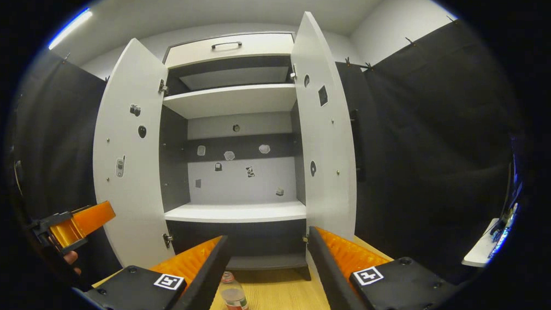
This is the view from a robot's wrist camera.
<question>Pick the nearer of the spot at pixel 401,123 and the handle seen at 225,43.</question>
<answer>the handle seen at 225,43</answer>
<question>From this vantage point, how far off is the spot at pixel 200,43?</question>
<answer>52.7 cm</answer>
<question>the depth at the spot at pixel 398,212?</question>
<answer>88.8 cm</answer>
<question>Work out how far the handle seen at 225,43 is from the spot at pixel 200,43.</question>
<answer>11.2 cm</answer>
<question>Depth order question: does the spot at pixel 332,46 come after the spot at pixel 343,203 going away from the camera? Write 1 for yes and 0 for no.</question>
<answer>1</answer>
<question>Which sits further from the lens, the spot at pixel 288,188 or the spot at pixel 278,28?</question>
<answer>the spot at pixel 278,28</answer>
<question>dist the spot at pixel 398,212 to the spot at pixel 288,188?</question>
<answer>81.2 cm</answer>
